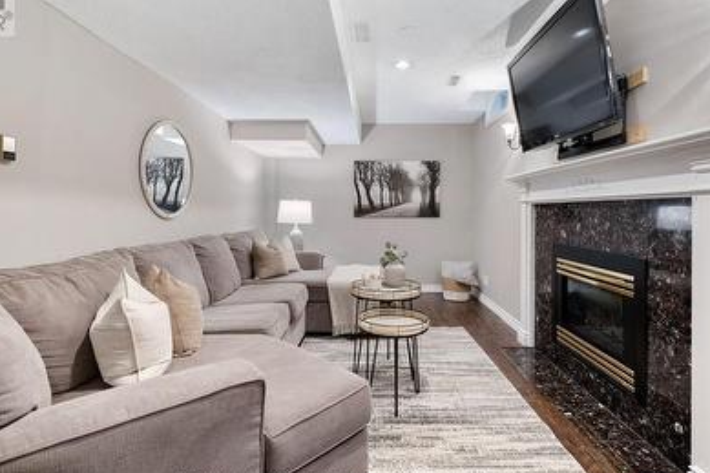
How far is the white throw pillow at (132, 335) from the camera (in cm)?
137.2
